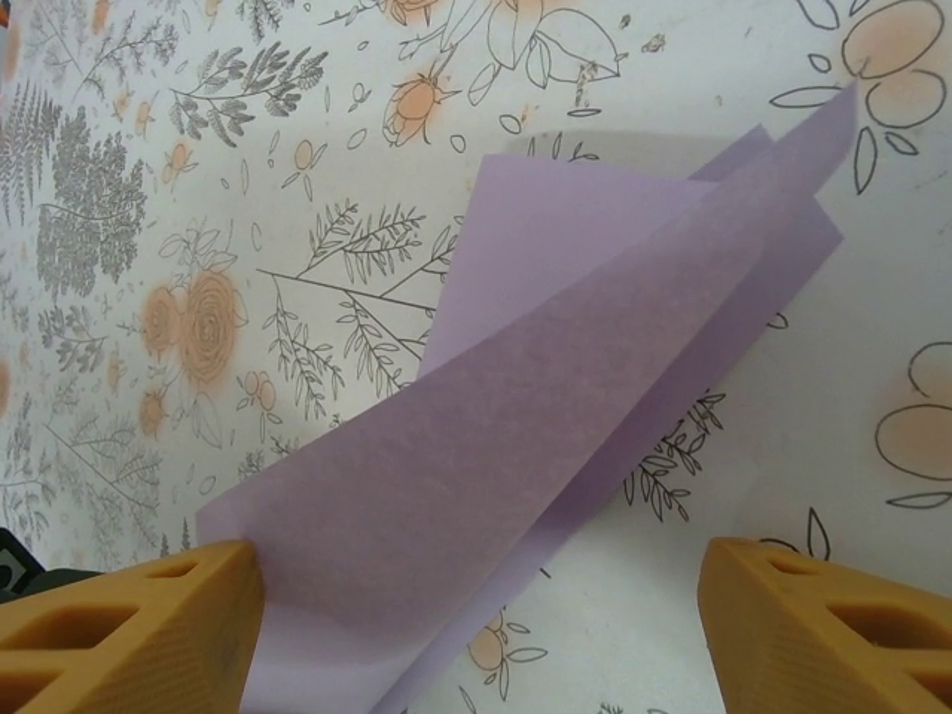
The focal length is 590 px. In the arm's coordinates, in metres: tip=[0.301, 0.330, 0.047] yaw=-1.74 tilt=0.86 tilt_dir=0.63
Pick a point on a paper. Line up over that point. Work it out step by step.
Paper: at (368, 534)
Spot straight below the gripper: (509, 560)
Error right in the picture ≈ -0.013 m
Error up in the picture ≈ 0.006 m
Picture right, in the arm's axes = (cos(yaw), sin(yaw)) = (cos(-1.74), sin(-1.74)) = (-0.168, -0.986)
Picture up, in the arm's axes = (-sin(yaw), cos(yaw)) = (0.986, -0.168)
Move = error right × picture right + error up × picture up = -0.013 × (-0.168, -0.986) + 0.006 × (0.986, -0.168) = (0.008, 0.012) m
Goal = tip + move = (0.301, 0.330) + (0.008, 0.012) = (0.309, 0.342) m
Length of the move = √(0.008² + 0.012²) = 0.014 m
Lined up before the move (within 0.02 m)? 0.014 < 0.02, so yes
